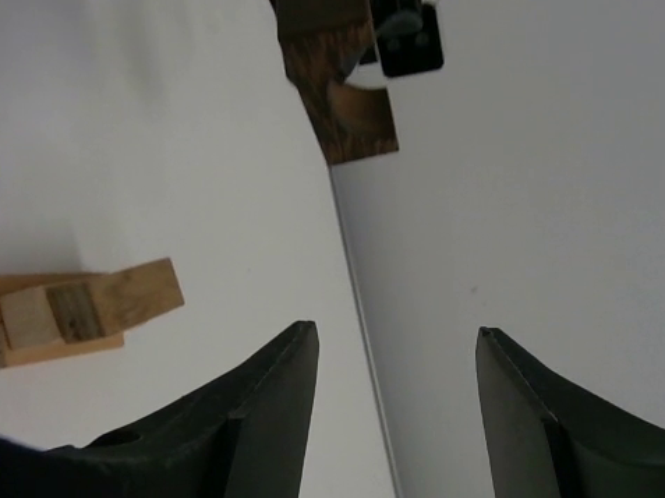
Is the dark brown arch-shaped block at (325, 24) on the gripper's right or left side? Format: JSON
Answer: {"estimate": "left"}
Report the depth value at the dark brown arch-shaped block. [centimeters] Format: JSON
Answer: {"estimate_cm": 17.1}
